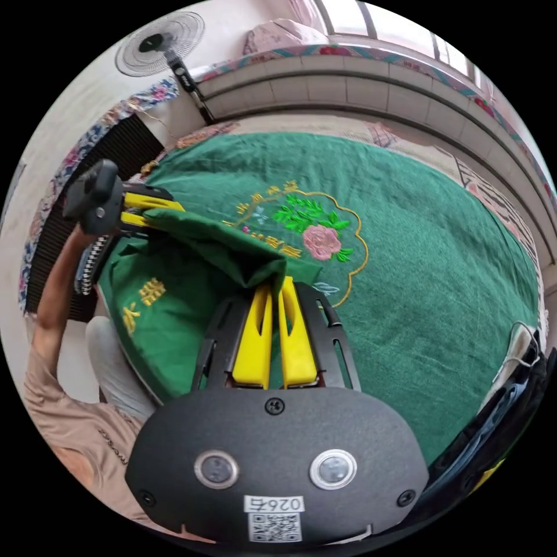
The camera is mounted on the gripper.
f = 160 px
1. Tell me if pixel <155, 182> is beyond 50 centimeters from the camera. Answer in JSON.
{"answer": true}
2. Please compute the straight-line distance between pixel <321, 209> and pixel <354, 349>. In cm, please. Answer in JSON.
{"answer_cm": 30.9}
3. If I'm looking through this camera, how far away is pixel <335, 201> (cm)? Answer in JSON.
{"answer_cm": 35.8}
